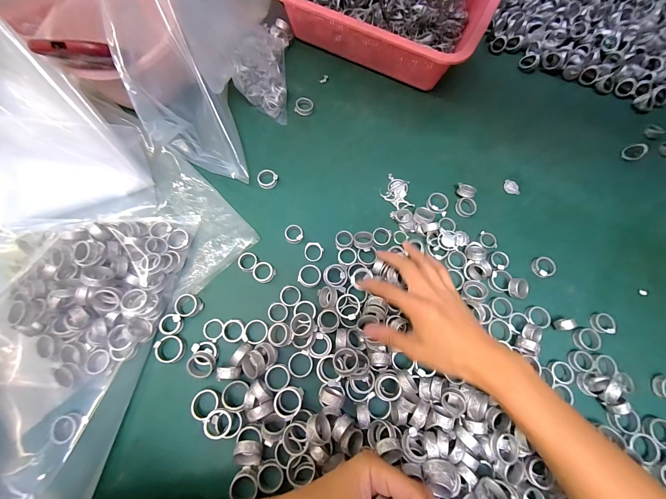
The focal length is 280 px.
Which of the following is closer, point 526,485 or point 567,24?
point 526,485

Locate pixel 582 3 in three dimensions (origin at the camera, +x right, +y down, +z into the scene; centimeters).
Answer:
(42.7, -42.1, 48.3)

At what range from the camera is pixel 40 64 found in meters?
0.292

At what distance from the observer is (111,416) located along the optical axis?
0.915 feet

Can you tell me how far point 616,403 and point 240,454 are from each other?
1.241ft

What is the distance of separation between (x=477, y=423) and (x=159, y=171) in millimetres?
465

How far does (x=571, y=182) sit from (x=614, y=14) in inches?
14.10

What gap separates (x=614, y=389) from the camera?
288 mm

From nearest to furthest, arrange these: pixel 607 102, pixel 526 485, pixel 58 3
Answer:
1. pixel 526 485
2. pixel 58 3
3. pixel 607 102

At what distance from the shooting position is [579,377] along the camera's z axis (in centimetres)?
31.1

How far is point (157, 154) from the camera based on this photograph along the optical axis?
366 mm

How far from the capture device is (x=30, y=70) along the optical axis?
0.973ft

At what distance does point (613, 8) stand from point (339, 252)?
647 mm

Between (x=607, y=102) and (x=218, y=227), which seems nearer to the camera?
(x=218, y=227)

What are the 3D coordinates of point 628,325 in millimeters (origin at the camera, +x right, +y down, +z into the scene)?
(349, 89, 333)

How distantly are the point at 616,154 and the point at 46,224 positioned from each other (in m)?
0.781

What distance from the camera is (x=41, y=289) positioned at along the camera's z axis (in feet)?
0.951

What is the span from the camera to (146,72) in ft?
1.043

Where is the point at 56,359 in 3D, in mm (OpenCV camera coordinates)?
(-284, 113, 289)

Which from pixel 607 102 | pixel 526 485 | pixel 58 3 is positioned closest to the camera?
pixel 526 485

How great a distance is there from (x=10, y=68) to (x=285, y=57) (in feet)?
1.083

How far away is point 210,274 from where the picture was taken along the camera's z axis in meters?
0.335

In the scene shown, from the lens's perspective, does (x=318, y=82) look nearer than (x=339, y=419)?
No
